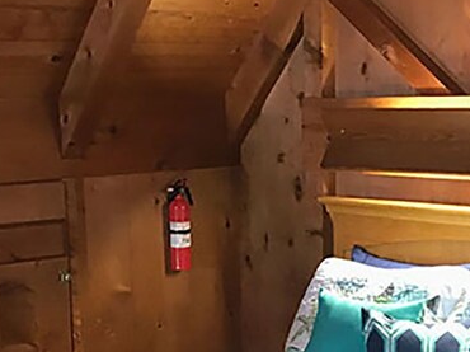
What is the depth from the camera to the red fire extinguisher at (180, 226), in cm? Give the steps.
Edges: (178, 179), (178, 273)
Physical span across the view ~ 37.5 cm
Span in the image = 273 - 179 = 94 px
Focal length ~ 1090 px
Distance = focal length * physical span / span in the image = 1090 * 37.5 / 94 = 434.8 cm
